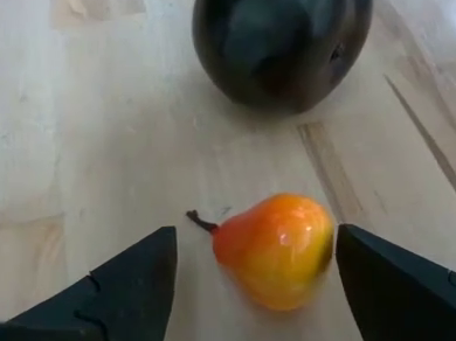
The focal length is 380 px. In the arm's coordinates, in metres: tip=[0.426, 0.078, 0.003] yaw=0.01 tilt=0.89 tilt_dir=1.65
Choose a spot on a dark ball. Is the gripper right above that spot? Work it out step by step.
Dark ball: at (280, 21)
Going straight down, the gripper lands at: (265, 248)
Gap right in the picture ~ 0.007 m
Gap up in the picture ~ 0.053 m
Picture right, in the arm's axes = (cos(yaw), sin(yaw)) = (cos(0.01), sin(0.01)) = (1.000, 0.010)
Picture up, in the arm's axes = (-sin(yaw), cos(yaw)) = (-0.010, 1.000)
Move = gap right * picture right + gap up * picture up = 0.007 * (1.000, 0.010) + 0.053 * (-0.010, 1.000) = (0.006, 0.053) m
Target = tip + move = (0.426, 0.078) + (0.006, 0.053) = (0.432, 0.131) m
Length of the move = sqrt(0.006**2 + 0.053**2) = 0.053 m
Lined up (within 0.02 m)? 0.053 >= 0.02, so no
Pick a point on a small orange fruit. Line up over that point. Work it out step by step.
Small orange fruit: at (274, 241)
Going straight down, the gripper lands at: (265, 248)
Gap right in the picture ~ 0.003 m
Gap up in the picture ~ -0.003 m
Picture right, in the arm's axes = (cos(yaw), sin(yaw)) = (cos(0.01), sin(0.01)) = (1.000, 0.010)
Picture up, in the arm's axes = (-sin(yaw), cos(yaw)) = (-0.010, 1.000)
Move = gap right * picture right + gap up * picture up = 0.003 * (1.000, 0.010) + (-0.003) * (-0.010, 1.000) = (0.003, -0.003) m
Target = tip + move = (0.426, 0.078) + (0.003, -0.003) = (0.429, 0.075) m
Length of the move = sqrt(0.003**2 + (-0.003)**2) = 0.004 m
Already lined up (within 0.02 m)? 0.004 < 0.02, so yes
